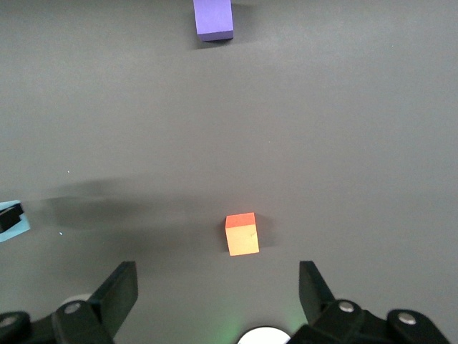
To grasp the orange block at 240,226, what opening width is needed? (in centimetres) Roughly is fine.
My estimate is 6 cm.

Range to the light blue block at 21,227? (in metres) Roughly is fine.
About 0.48 m.

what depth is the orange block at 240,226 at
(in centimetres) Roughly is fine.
I'd estimate 55 cm.

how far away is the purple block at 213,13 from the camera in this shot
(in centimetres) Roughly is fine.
It's about 46 cm away.

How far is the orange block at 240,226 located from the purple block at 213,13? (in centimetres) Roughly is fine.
About 38 cm.

